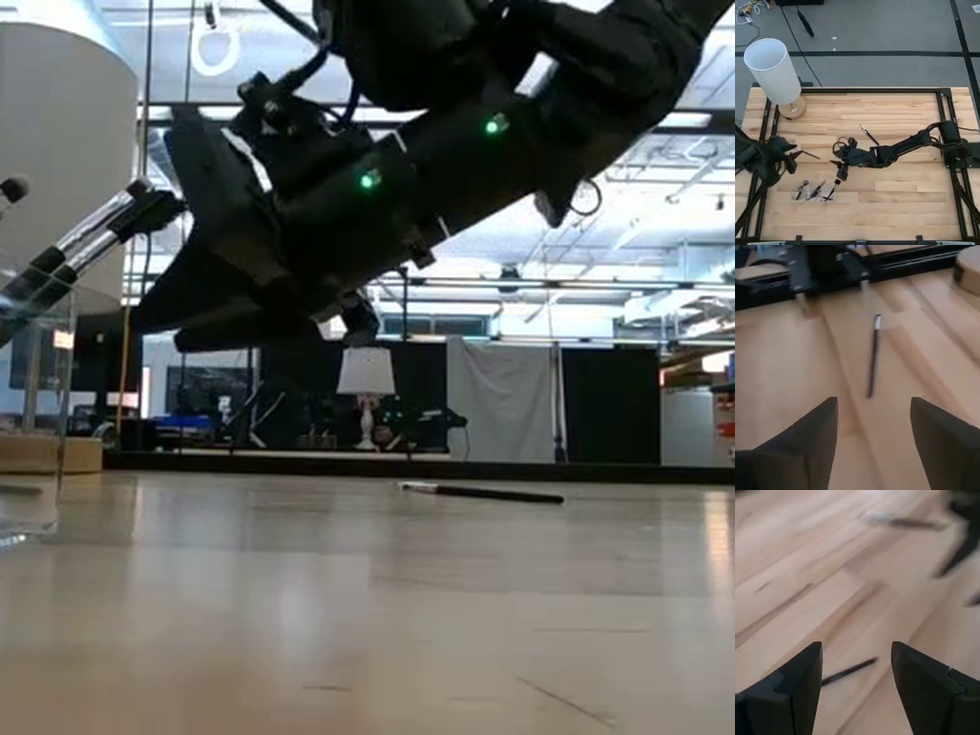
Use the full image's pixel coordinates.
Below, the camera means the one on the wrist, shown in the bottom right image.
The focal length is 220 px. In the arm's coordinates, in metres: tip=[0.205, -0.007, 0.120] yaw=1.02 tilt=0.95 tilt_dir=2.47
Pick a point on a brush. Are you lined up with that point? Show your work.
Brush: pixel (849, 670)
Where the gripper would land if lowered straight down: (826, 708)
Offset right in the picture ≈ 0.024 m
Offset up in the picture ≈ 0.039 m
Picture right, in the arm's axes = (cos(yaw), sin(yaw)) = (cos(1.02), sin(1.02)) = (0.523, 0.852)
Picture up, in the arm's axes = (-sin(yaw), cos(yaw)) = (-0.852, 0.523)
Move = offset right × picture right + offset up × picture up = 0.024 × (0.523, 0.852) + 0.039 × (-0.852, 0.523) = (-0.021, 0.041) m
Goal = tip + move = (0.205, -0.007) + (-0.021, 0.041) = (0.184, 0.034) m
Distance to move = √((-0.021)² + 0.041²) = 0.046 m
Lined up (within 0.02 m)? 0.046 ≥ 0.02, so no
